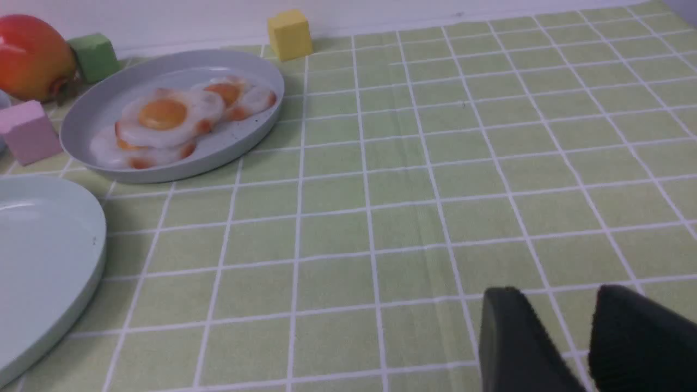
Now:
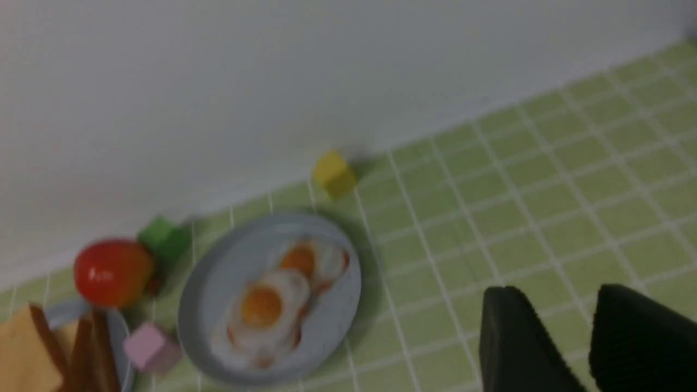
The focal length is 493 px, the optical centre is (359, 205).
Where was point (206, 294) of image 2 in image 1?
[112, 103]
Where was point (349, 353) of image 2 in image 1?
[239, 171]
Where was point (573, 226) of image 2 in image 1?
[512, 106]
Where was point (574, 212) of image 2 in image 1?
[516, 97]
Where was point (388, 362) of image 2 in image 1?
[278, 181]
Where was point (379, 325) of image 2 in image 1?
[282, 153]
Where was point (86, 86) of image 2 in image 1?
out of view
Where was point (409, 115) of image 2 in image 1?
[382, 17]
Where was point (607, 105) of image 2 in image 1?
[573, 33]
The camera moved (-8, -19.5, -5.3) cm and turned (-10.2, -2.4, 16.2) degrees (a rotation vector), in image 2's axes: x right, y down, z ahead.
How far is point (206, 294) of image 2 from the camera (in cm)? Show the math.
In image 1: (112, 103)
Lens distortion: small
With the camera's turn undone = (112, 103) rotated by (10.2, 2.4, -16.2) degrees = (96, 85)
Disparity in y = 85 - 294 = -209 px
Pixels from centre = 85 - 205 = -120 px
Depth = (focal length × move down - pixels from centre × move ahead) / disparity = (493 × (-19.5) - (-120) × (-5.3)) / (-209) = (-9613.5 - 636) / (-209) = -10249.5 / (-209) = 49.0 cm
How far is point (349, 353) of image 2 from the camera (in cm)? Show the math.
In image 1: (239, 171)
Lens distortion: small
With the camera's turn undone = (239, 171) rotated by (10.2, 2.4, -16.2) degrees = (241, 116)
Disparity in y = 116 - 353 = -237 px
Pixels from centre = 116 - 205 = -89 px
Depth = (focal length × move down - pixels from centre × move ahead) / disparity = (493 × (-19.5) - (-89) × (-5.3)) / (-237) = (-9613.5 - 471.7) / (-237) = -10085.2 / (-237) = 42.6 cm
